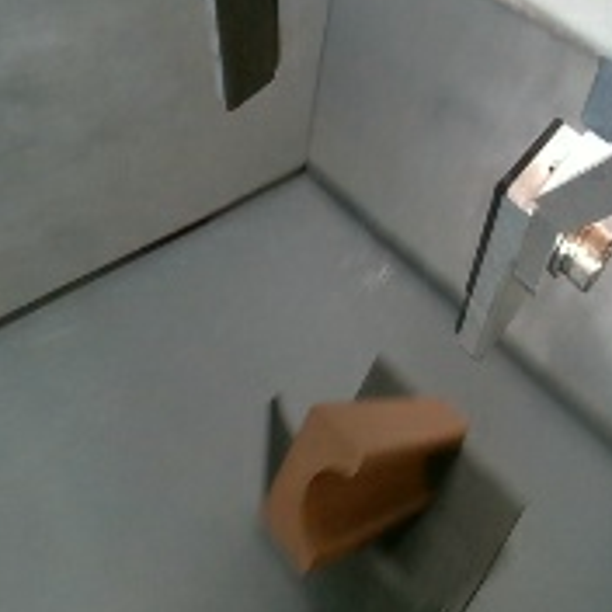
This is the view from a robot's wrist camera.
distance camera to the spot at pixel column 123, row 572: 316 mm
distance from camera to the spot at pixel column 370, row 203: 527 mm
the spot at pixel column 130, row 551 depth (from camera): 324 mm
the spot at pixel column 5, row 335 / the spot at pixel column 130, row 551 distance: 173 mm
